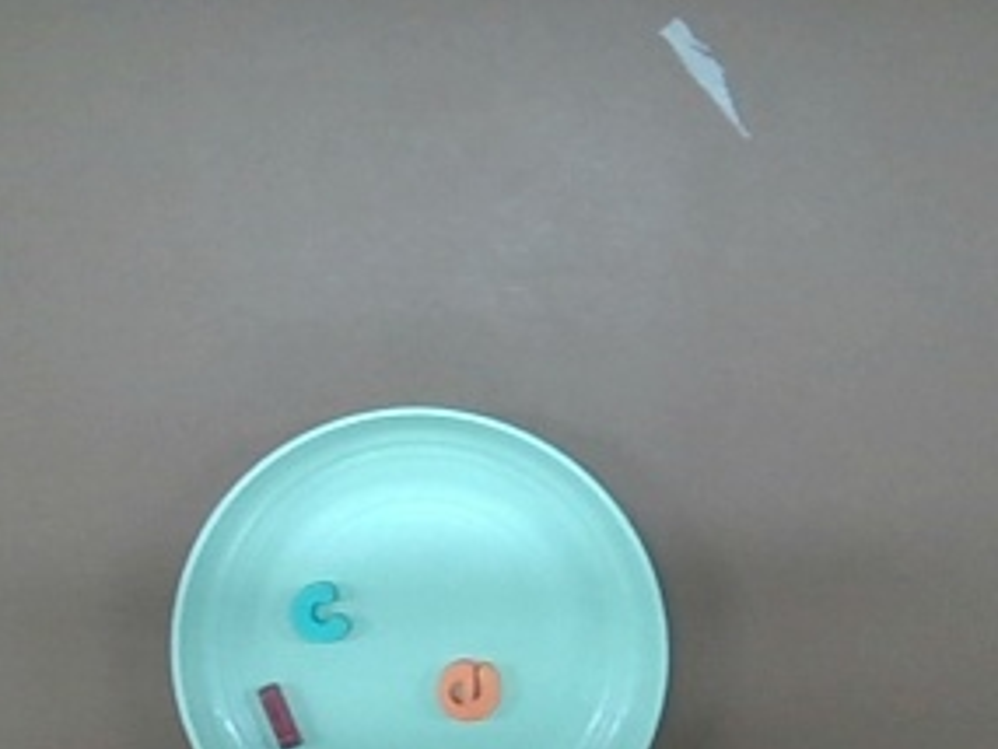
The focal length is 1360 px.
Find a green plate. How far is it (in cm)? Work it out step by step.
Location: (463, 544)
Edges: (173, 651), (667, 651)
Span in pixels = 667 − 173 = 494 px
True span ≈ 19.8 cm
Depth = focal length × true span ÷ span in pixels = 1360 × 19.8 ÷ 494 = 54.5 cm
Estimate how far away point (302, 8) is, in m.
0.54
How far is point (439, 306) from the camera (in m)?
0.55
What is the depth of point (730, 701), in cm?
56.4
